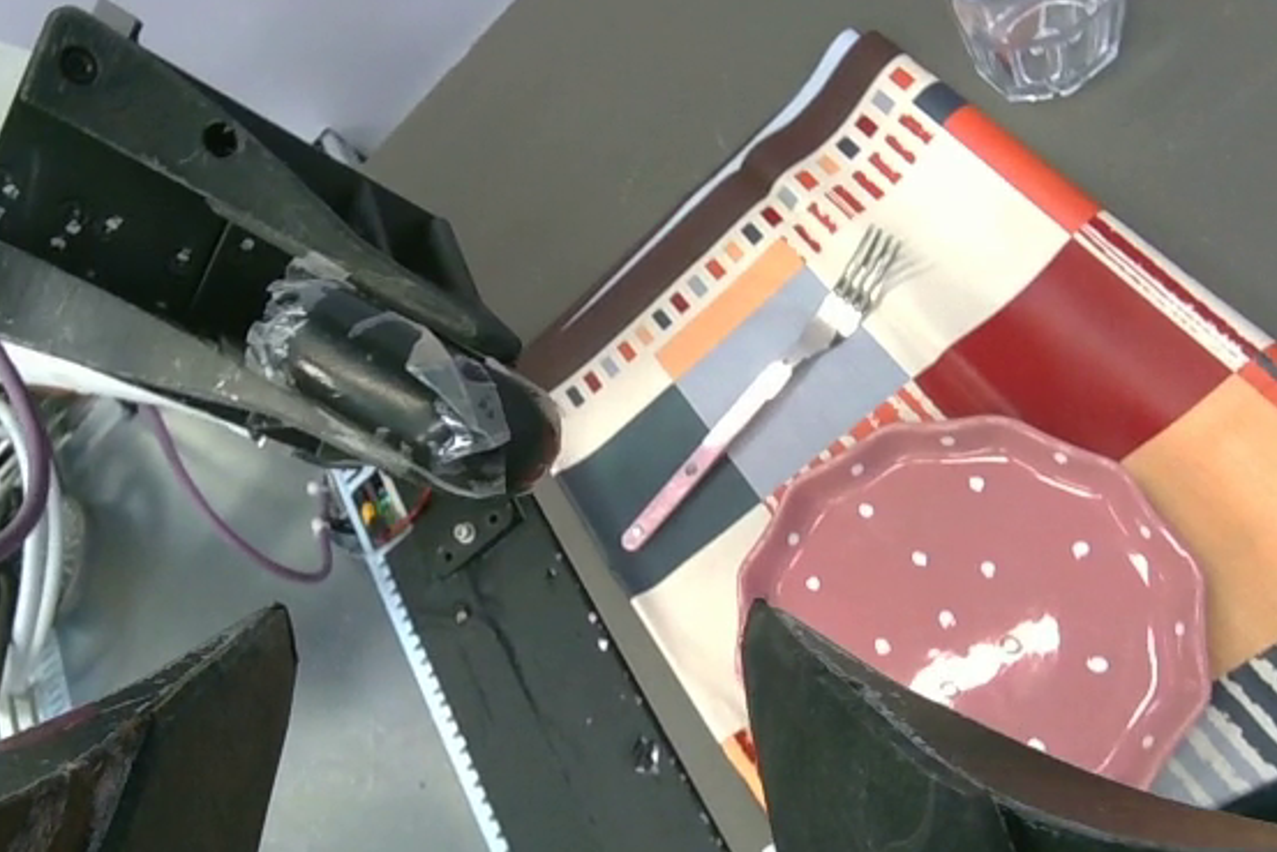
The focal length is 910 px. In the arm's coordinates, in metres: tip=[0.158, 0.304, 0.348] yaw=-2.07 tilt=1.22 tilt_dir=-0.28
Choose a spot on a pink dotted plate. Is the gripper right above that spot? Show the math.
Pink dotted plate: at (987, 559)
Where the gripper would land: (894, 721)
Error right in the image ≈ 0.049 m
Error up in the image ≈ 0.070 m
Image right, in the arm's axes = (cos(yaw), sin(yaw)) = (cos(-2.07), sin(-2.07)) = (-0.479, -0.878)
Image up, in the arm's axes = (-sin(yaw), cos(yaw)) = (0.878, -0.479)
Move = error right × image right + error up × image up = 0.049 × (-0.479, -0.878) + 0.070 × (0.878, -0.479) = (0.038, -0.077) m
Goal = tip + move = (0.158, 0.304) + (0.038, -0.077) = (0.196, 0.227) m
Length of the move = √(0.038² + (-0.077)²) = 0.086 m
Lined up (within 0.02 m)? 0.086 ≥ 0.02, so no
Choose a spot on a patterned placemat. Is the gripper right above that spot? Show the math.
Patterned placemat: at (1033, 312)
Where the gripper would land: (894, 721)
Error right in the image ≈ 0.084 m
Error up in the image ≈ 0.186 m
Image right, in the arm's axes = (cos(yaw), sin(yaw)) = (cos(-2.07), sin(-2.07)) = (-0.479, -0.878)
Image up, in the arm's axes = (-sin(yaw), cos(yaw)) = (0.878, -0.479)
Move = error right × image right + error up × image up = 0.084 × (-0.479, -0.878) + 0.186 × (0.878, -0.479) = (0.123, -0.163) m
Goal = tip + move = (0.158, 0.304) + (0.123, -0.163) = (0.281, 0.141) m
Length of the move = √(0.123² + (-0.163)²) = 0.204 m
Lined up (within 0.02 m)? 0.204 ≥ 0.02, so no
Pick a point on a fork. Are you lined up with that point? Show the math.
Fork: at (857, 289)
Where the gripper would land: (894, 721)
Error right in the image ≈ 0.005 m (measured parallel to the ground, though from here the point appears left of the landing spot)
Error up in the image ≈ 0.223 m
Image right, in the arm's axes = (cos(yaw), sin(yaw)) = (cos(-2.07), sin(-2.07)) = (-0.479, -0.878)
Image up, in the arm's axes = (-sin(yaw), cos(yaw)) = (0.878, -0.479)
Move = error right × image right + error up × image up = 0.005 × (-0.479, -0.878) + 0.223 × (0.878, -0.479) = (0.193, -0.111) m
Goal = tip + move = (0.158, 0.304) + (0.193, -0.111) = (0.351, 0.193) m
Length of the move = √(0.193² + (-0.111)²) = 0.223 m
Lined up (within 0.02 m)? 0.223 ≥ 0.02, so no
